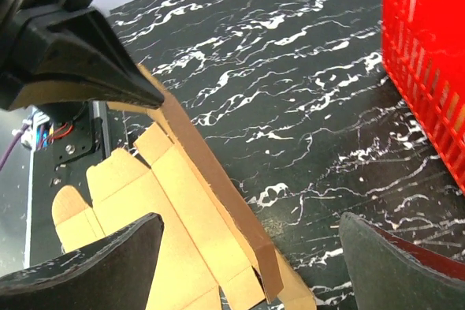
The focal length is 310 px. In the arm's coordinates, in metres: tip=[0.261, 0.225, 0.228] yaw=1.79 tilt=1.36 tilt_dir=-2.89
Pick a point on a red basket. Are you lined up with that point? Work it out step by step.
Red basket: pixel (444, 42)
Spot straight below the gripper: (290, 290)
Error right in the picture ≈ 0.155 m
Error up in the picture ≈ 0.173 m
Picture right, in the arm's axes = (cos(yaw), sin(yaw)) = (cos(1.79), sin(1.79)) = (-0.217, 0.976)
Picture up, in the arm's axes = (-sin(yaw), cos(yaw)) = (-0.976, -0.217)
Move = error right * picture right + error up * picture up = 0.155 * (-0.217, 0.976) + 0.173 * (-0.976, -0.217) = (-0.202, 0.114) m
Target = tip + move = (0.261, 0.225) + (-0.202, 0.114) = (0.059, 0.339) m
Length of the move = sqrt((-0.202)^2 + 0.114^2) = 0.232 m
Lined up (within 0.02 m)? 0.232 >= 0.02, so no
